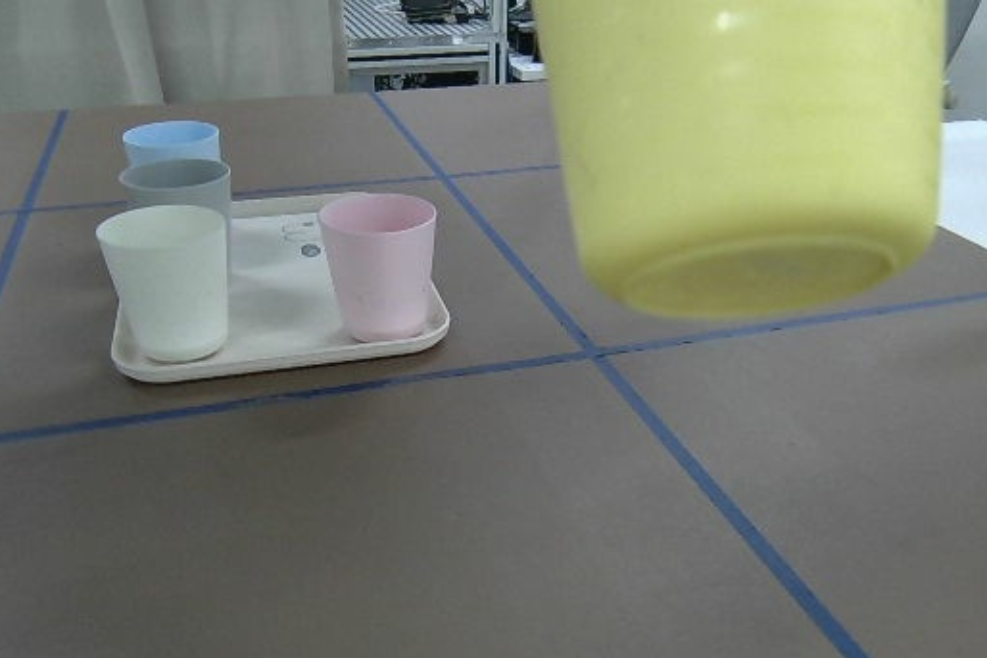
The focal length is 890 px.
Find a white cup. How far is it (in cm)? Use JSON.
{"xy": [162, 252], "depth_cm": 52.1}
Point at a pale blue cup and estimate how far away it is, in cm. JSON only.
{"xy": [162, 141], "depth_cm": 74.2}
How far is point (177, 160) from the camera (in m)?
0.661
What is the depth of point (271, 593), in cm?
39.9
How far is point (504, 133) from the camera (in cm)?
106.3
